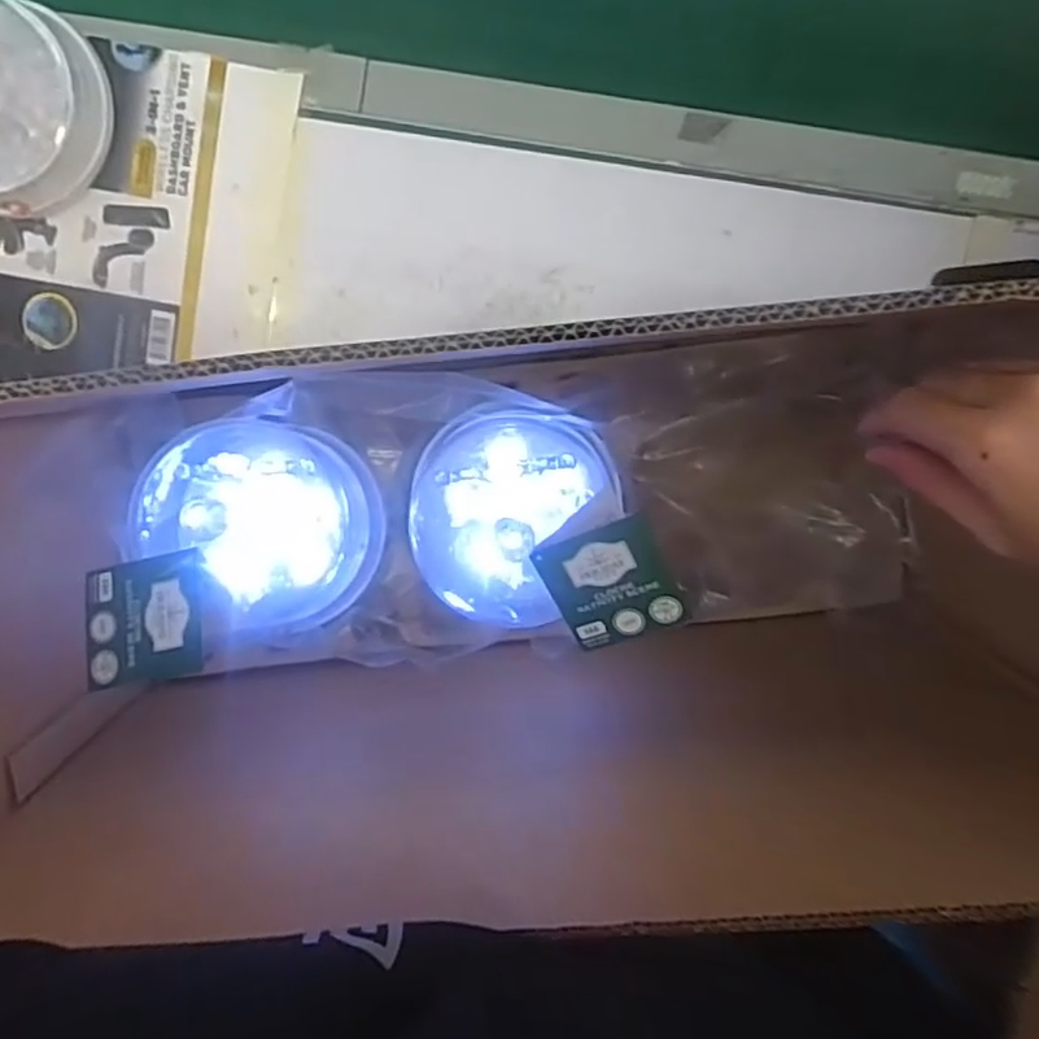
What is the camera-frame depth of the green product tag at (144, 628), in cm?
42.1
